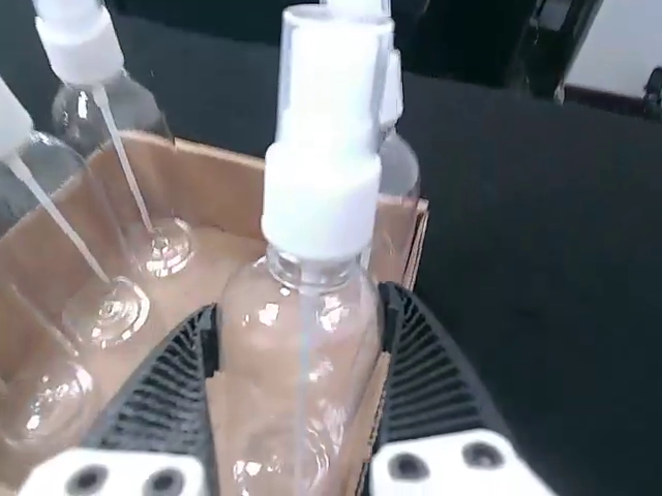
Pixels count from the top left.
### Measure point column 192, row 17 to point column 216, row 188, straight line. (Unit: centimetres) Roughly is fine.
46 cm

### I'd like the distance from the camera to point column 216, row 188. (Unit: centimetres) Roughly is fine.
23 cm

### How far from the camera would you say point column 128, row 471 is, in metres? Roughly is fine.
0.07 m

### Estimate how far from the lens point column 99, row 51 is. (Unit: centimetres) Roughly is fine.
15 cm

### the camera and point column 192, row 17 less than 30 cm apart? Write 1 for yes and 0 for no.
0

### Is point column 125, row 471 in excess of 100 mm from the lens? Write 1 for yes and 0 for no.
0

